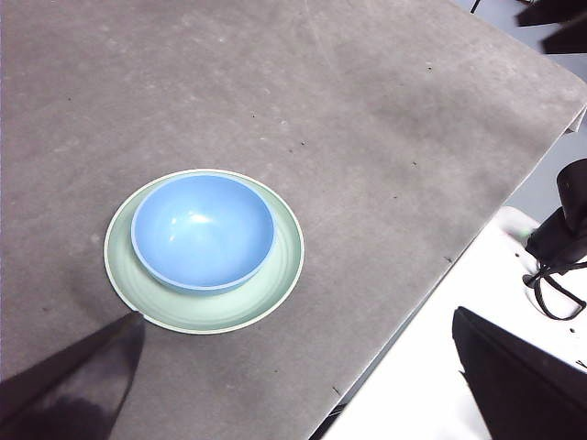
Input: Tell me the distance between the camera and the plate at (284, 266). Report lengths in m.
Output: 0.448 metres.
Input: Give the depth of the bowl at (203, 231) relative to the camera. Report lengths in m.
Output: 0.467 metres.
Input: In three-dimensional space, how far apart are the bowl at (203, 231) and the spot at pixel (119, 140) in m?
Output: 0.170 metres.
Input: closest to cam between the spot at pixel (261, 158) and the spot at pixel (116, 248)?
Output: The spot at pixel (116, 248).
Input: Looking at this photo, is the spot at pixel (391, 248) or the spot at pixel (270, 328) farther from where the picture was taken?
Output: The spot at pixel (391, 248).
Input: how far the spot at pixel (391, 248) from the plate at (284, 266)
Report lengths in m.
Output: 0.138 metres.
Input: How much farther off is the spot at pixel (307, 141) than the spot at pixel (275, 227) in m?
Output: 0.140 metres.
